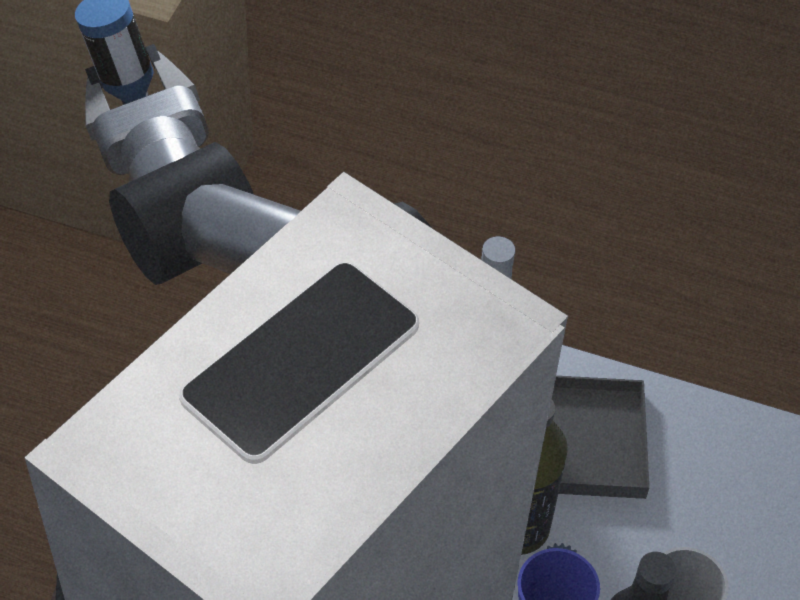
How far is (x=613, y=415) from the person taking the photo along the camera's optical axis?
170.9cm

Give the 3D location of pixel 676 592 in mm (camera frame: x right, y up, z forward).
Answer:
(261, -276, 1571)

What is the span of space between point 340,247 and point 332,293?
45 millimetres

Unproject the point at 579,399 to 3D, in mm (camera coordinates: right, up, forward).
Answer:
(185, -103, 1719)

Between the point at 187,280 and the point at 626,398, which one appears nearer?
the point at 626,398

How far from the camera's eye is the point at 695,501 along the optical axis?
165.5cm

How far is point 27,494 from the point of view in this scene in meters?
2.697

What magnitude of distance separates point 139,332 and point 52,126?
38.3cm

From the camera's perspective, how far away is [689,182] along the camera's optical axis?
3.144 metres

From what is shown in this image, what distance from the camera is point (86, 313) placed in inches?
114.79

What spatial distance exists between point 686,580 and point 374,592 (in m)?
0.578

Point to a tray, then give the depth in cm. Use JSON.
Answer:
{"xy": [603, 436], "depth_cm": 169.3}

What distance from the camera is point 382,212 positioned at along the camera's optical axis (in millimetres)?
1125

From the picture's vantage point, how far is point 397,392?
3.409 feet

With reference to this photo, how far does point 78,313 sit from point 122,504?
1.973 meters

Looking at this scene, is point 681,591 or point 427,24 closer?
point 681,591

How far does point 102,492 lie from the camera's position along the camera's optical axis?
0.989 m

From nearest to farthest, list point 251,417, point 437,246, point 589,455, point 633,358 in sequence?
point 251,417 → point 437,246 → point 589,455 → point 633,358
